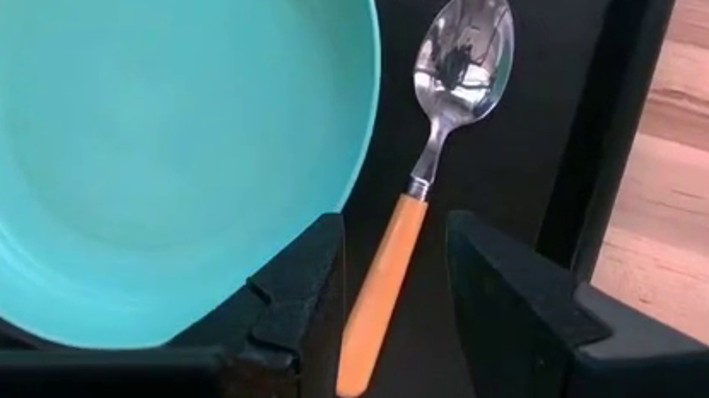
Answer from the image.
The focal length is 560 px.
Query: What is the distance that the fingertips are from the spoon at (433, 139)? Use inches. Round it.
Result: 6 inches.
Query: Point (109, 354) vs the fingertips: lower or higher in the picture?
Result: Lower.
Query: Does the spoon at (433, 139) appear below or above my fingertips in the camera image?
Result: Above.
